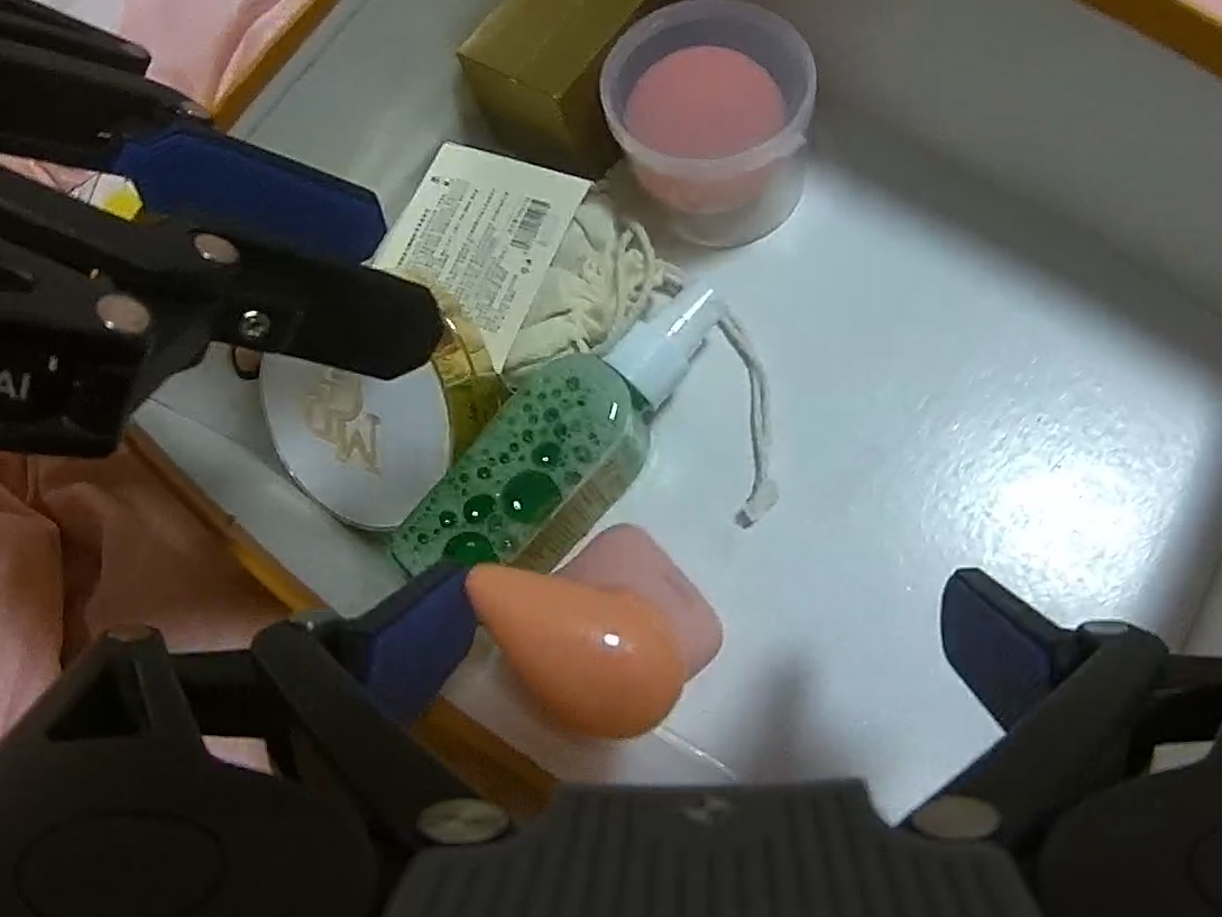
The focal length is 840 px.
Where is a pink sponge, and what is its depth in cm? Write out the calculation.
Position in the image: (711, 115)
Edges: (630, 128), (772, 80)
Size in the image = sqrt((772 - 630)^2 + (128 - 80)^2) = 150 px
Real size: about 4.4 cm
Depth = focal length * real size / size in the image = 840 * 4.4 / 150 = 24.6 cm
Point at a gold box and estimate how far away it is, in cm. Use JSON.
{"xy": [554, 34], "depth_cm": 23.4}
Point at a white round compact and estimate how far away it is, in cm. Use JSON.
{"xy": [355, 429], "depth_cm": 21.4}
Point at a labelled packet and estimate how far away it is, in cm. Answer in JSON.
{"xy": [483, 234], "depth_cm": 24.5}
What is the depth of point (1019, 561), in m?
0.23
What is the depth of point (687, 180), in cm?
22.6
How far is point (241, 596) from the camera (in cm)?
20.2
